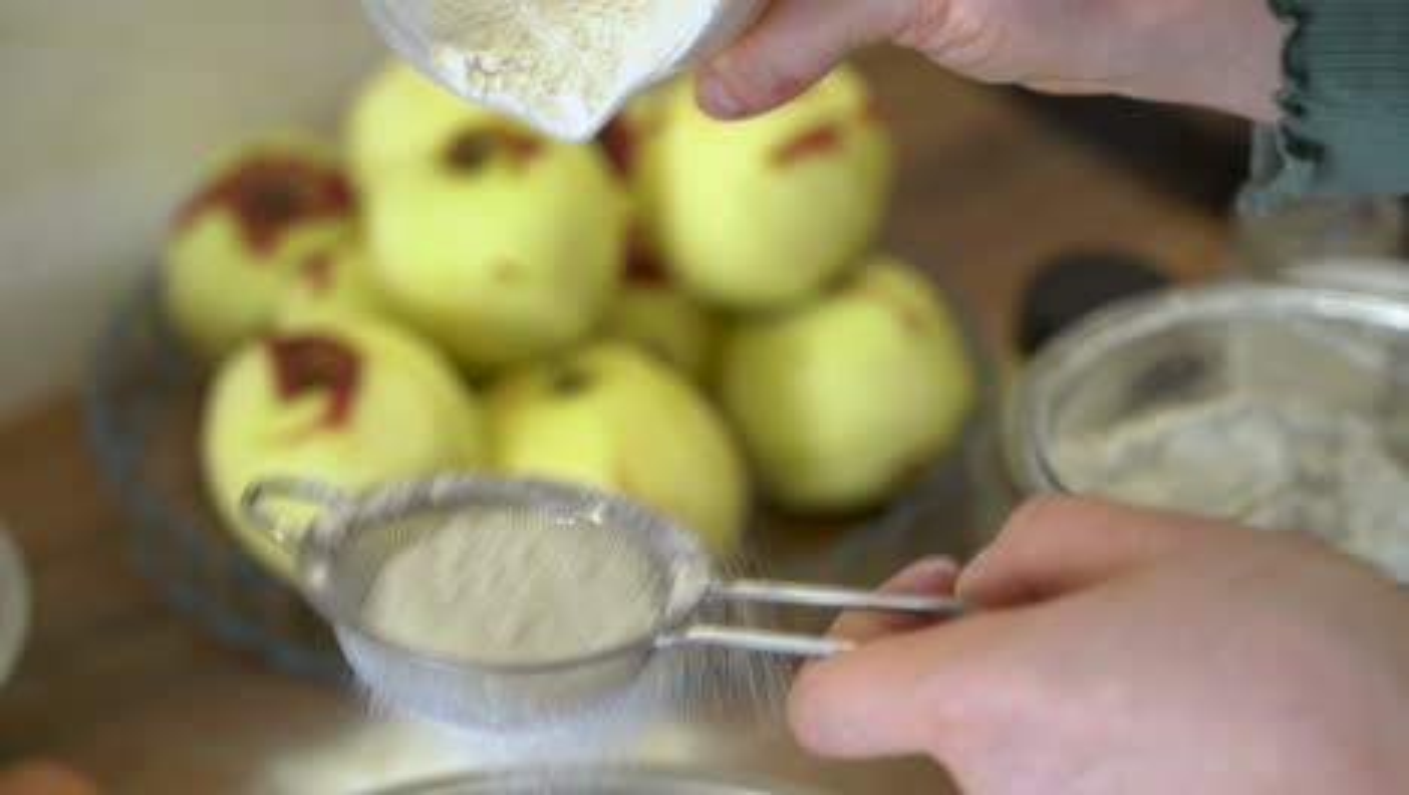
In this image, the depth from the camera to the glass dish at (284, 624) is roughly 75.5cm.
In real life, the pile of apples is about 22.4cm long.
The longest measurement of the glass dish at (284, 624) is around 24.7cm.
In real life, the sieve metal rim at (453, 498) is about 11.5cm long.
